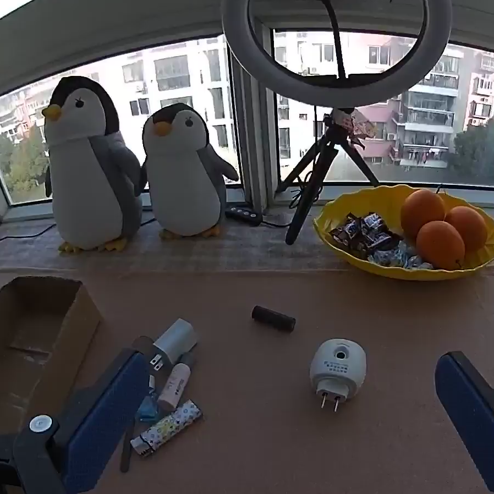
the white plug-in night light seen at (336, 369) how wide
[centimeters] 5.3 centimeters
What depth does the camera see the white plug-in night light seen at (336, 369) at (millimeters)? 294 millimeters
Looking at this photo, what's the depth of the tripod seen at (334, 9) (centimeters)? 36.7 centimeters
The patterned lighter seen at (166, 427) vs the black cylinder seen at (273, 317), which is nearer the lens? The patterned lighter
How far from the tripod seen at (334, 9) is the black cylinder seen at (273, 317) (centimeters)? 41.1 centimeters
